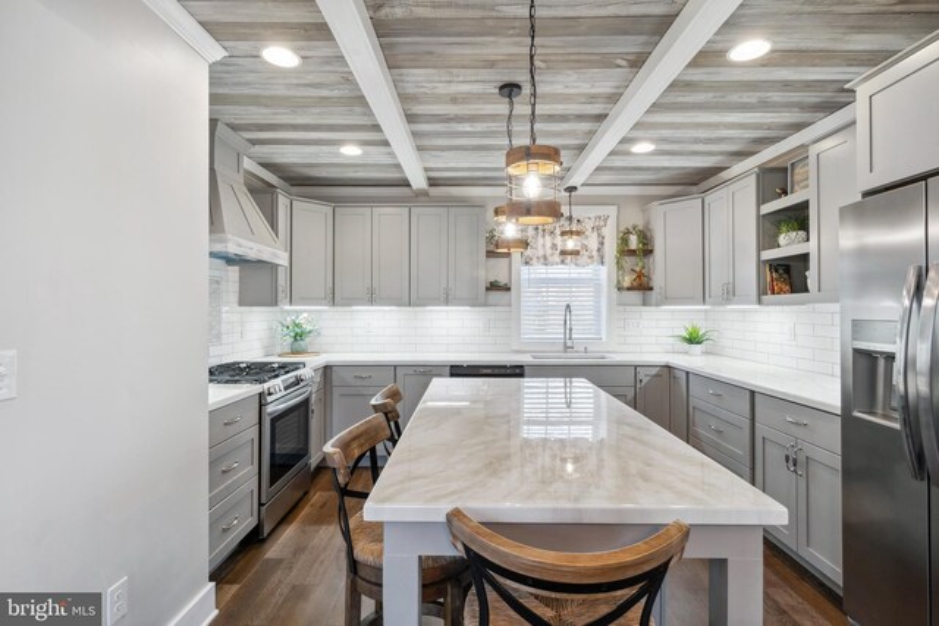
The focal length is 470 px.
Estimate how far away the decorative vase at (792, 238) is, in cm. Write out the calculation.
Edge pixels: (777, 241), (807, 235)
Actual size ≈ 19.7 cm
Size in pixels = sqrt((807 - 777)^2 + (241 - 235)^2) = 31 px
Distance from the camera = focal length * actual size / size in pixels = 470 * 19.7 / 31 = 298.7 cm
